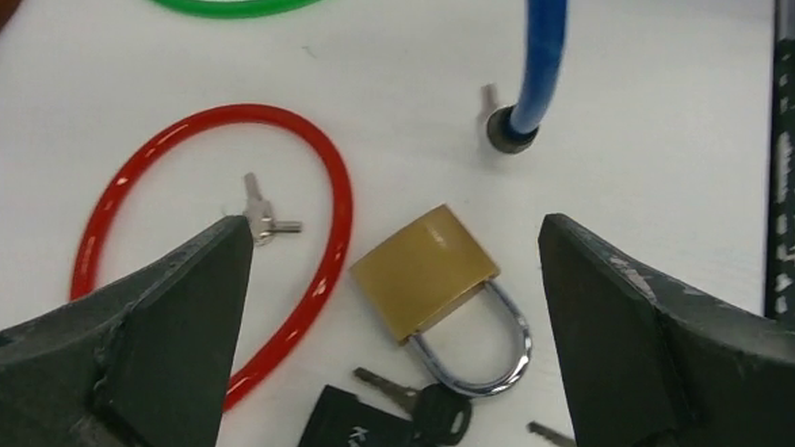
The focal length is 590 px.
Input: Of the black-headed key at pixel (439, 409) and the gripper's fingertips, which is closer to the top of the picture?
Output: The gripper's fingertips
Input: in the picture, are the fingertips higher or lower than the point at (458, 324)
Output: Higher
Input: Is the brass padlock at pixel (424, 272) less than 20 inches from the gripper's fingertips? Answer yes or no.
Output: Yes
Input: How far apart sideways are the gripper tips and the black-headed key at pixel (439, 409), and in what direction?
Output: 2.0 centimetres to the right
